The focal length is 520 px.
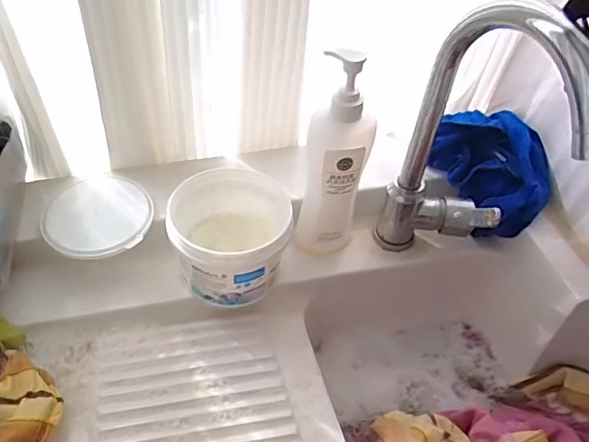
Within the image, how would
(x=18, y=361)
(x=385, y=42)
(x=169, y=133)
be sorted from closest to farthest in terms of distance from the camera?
(x=18, y=361), (x=169, y=133), (x=385, y=42)

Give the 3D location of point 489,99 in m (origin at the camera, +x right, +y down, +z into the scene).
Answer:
(0.254, -0.161, 0.741)

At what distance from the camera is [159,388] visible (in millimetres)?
509

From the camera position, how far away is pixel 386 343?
686 millimetres

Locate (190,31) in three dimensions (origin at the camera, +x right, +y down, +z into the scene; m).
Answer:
(-0.109, -0.195, 0.532)

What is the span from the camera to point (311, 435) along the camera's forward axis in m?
0.49

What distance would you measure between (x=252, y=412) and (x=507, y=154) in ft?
1.37

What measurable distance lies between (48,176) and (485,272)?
57.2 cm

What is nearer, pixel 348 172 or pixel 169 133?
pixel 348 172

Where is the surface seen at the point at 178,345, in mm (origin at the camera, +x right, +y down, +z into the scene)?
(-127, 135, 549)

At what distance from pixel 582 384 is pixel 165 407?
0.47 metres

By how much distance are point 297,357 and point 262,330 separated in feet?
0.16

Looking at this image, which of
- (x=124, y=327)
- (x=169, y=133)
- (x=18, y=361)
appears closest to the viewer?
(x=18, y=361)

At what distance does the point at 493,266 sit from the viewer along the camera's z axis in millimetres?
691

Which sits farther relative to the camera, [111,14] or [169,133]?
[169,133]

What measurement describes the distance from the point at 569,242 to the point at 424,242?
0.15m

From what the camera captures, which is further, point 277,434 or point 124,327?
point 124,327

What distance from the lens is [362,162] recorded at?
54.9 cm

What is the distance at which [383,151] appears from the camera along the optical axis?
765mm

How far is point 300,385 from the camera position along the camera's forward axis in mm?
531

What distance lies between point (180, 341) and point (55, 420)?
15.0 cm

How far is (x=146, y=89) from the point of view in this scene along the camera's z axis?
580 mm

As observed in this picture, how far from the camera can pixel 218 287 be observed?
0.53 m
